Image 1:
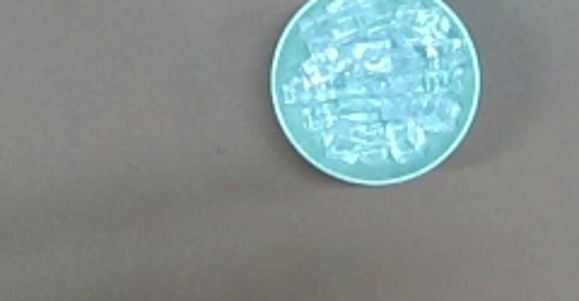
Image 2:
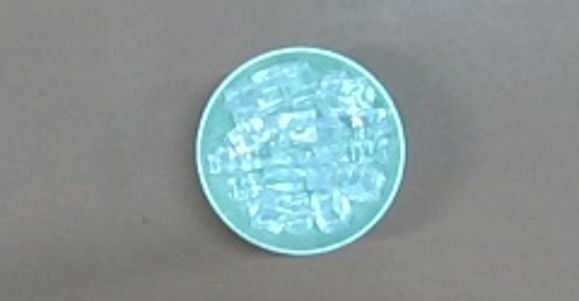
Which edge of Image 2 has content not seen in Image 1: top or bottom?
Top.
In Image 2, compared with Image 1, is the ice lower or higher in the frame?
Lower.
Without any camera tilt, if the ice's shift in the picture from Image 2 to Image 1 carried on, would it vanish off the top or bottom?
Top.
